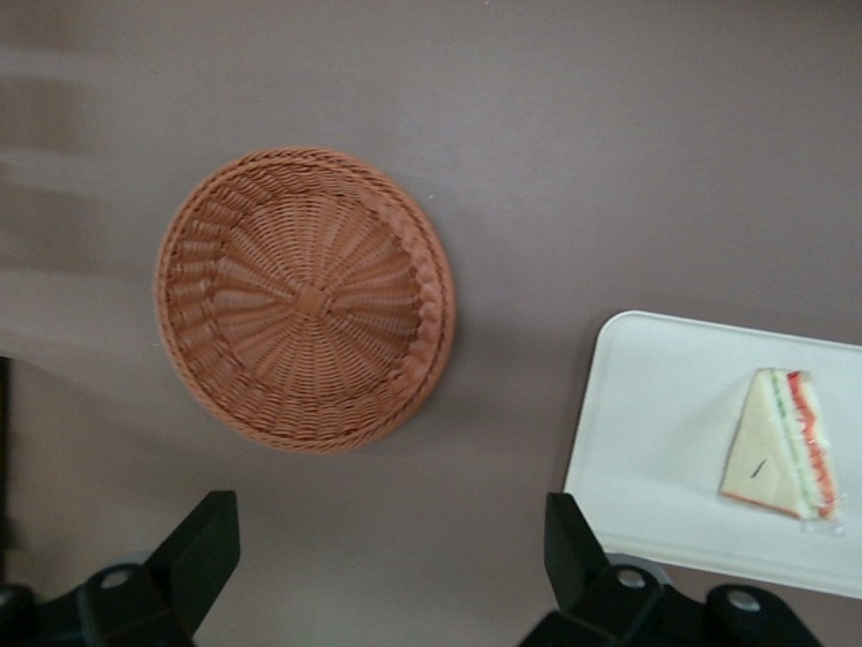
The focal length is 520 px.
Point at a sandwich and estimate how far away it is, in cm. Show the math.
Location: (785, 446)
Opposite edges: (775, 510), (813, 385)
Size in pixels = √((813 − 775)² + (510 − 385)²) = 131 px
Physical size ≈ 13.8 cm
Distance from the camera = focal length × physical size / size in pixels = 520 × 13.8 / 131 = 54.8 cm
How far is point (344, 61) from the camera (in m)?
0.50
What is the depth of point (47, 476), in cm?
61.7
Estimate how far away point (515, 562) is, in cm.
58.6
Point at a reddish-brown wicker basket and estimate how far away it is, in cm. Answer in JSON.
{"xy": [306, 301], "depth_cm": 53.5}
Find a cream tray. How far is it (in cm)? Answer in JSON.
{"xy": [645, 433], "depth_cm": 54.3}
